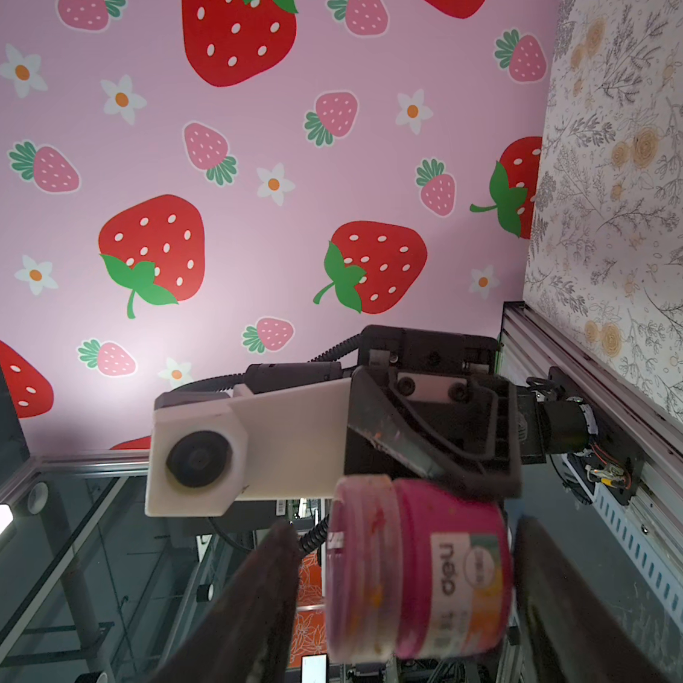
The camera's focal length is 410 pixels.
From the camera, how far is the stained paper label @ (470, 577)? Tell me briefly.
Close to 8.2 cm.
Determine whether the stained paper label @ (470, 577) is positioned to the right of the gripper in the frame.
yep
